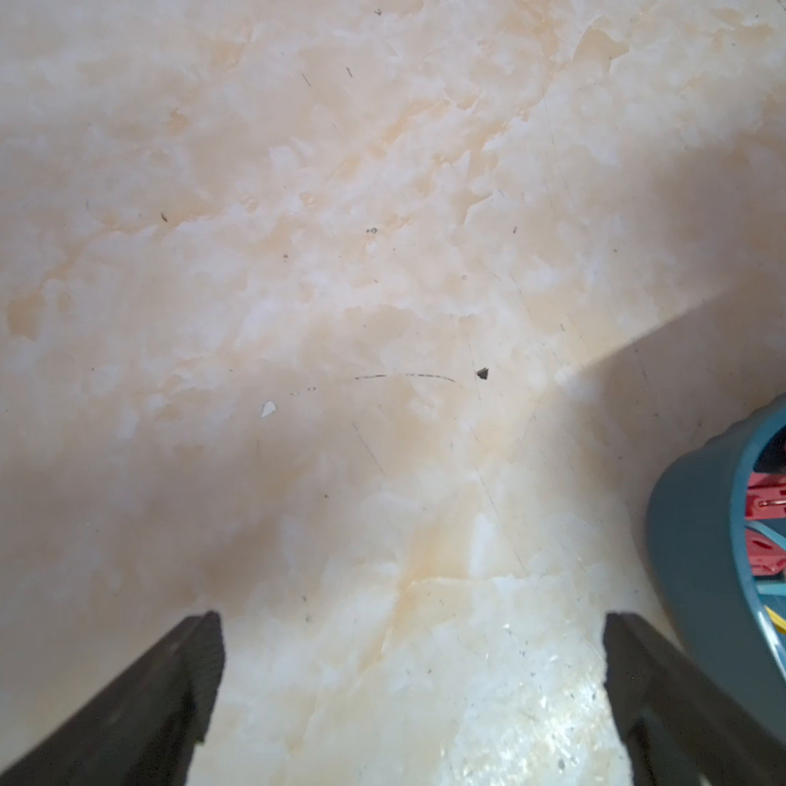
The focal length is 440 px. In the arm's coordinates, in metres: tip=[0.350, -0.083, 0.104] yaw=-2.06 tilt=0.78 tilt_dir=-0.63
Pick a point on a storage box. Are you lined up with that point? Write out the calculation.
Storage box: pixel (685, 530)
Going straight down, the gripper lands at: (373, 588)
Offset right in the image ~ 0.116 m
Offset up in the image ~ 0.020 m
Image right, in the arm's axes = (cos(yaw), sin(yaw)) = (cos(-2.06), sin(-2.06)) = (-0.470, -0.883)
Image up, in the arm's axes = (-sin(yaw), cos(yaw)) = (0.883, -0.470)
Move = offset right * image right + offset up * image up = 0.116 * (-0.470, -0.883) + 0.020 * (0.883, -0.470) = (-0.037, -0.112) m
New position = tip + move = (0.350, -0.083) + (-0.037, -0.112) = (0.313, -0.195) m
Length of the move = sqrt((-0.037)**2 + (-0.112)**2) = 0.118 m
Lined up (within 0.02 m)? 0.118 >= 0.02, so no
